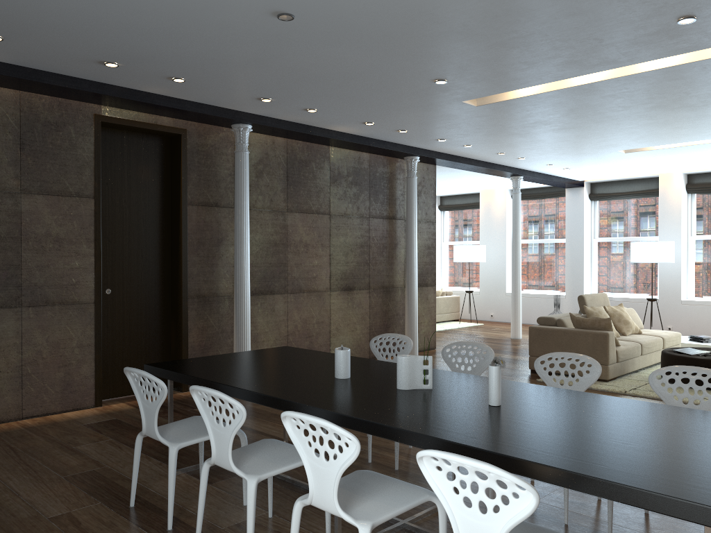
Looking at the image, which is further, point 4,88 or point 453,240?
point 453,240

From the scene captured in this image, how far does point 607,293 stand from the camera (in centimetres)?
1249

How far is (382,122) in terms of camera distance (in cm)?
709

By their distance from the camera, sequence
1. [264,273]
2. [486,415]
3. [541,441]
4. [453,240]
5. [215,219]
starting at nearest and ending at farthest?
[541,441], [486,415], [215,219], [264,273], [453,240]

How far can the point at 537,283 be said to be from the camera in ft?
44.7

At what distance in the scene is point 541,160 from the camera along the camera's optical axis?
9835mm

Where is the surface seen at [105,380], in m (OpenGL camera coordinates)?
(-2.52, -1.15, -6.21)

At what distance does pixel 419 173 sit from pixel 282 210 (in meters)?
2.74

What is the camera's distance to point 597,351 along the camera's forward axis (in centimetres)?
706

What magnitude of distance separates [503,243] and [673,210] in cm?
361

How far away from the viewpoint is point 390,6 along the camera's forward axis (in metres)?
3.84

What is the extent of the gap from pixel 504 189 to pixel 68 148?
398 inches

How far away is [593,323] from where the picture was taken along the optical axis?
7.19 m

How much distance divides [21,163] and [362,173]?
435cm

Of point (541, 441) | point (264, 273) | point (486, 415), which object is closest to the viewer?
point (541, 441)

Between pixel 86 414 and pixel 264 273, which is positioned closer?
pixel 86 414

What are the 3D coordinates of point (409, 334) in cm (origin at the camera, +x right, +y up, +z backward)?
(77, -97, -886)

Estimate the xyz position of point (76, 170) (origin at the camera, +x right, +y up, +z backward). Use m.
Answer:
(-2.61, 0.90, -5.76)

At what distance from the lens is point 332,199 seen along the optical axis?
8103 millimetres

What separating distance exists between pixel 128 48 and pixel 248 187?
2383 millimetres

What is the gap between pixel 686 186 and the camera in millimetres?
11377

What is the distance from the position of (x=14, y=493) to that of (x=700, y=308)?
1104 centimetres

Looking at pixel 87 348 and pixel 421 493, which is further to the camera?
pixel 87 348
